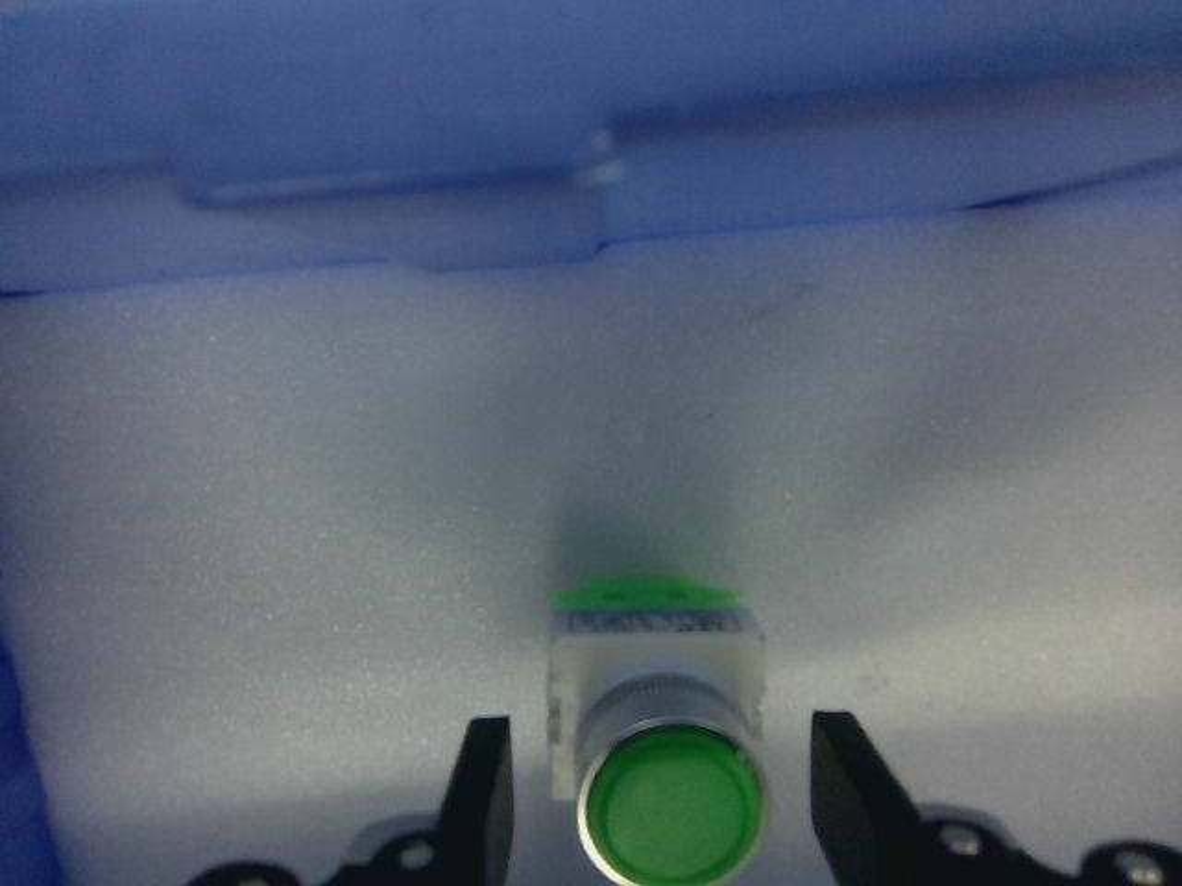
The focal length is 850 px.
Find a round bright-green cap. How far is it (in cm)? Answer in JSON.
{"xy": [667, 809], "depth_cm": 14.5}
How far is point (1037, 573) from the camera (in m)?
0.203
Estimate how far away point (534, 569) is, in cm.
20.2
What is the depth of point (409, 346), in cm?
19.3
